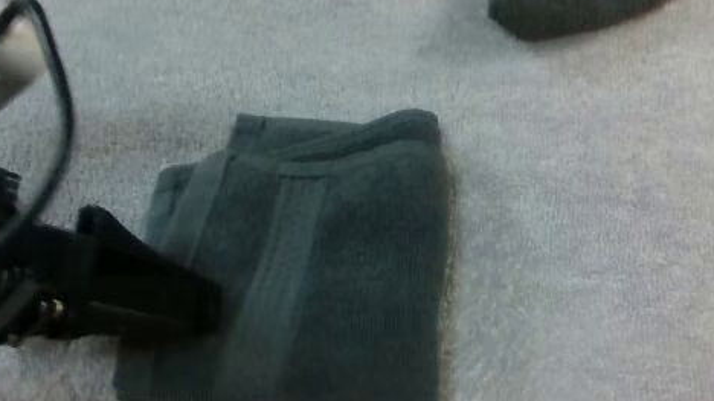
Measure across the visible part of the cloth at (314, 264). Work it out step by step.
Actual size ~ 14.0 cm
Edge pixels: (170, 256), (443, 272)
Size in pixels = sqrt((443 - 170)**2 + (272 - 256)**2) = 273 px
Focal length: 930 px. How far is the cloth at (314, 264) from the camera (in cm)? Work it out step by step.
Depth = focal length * actual size / size in pixels = 930 * 14.0 / 273 = 47.7 cm
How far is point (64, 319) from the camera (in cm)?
35.8
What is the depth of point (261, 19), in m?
0.520
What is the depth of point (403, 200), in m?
0.463
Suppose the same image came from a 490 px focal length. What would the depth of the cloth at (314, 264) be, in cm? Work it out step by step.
Depth = focal length * actual size / size in pixels = 490 * 14.0 / 273 = 25.1 cm
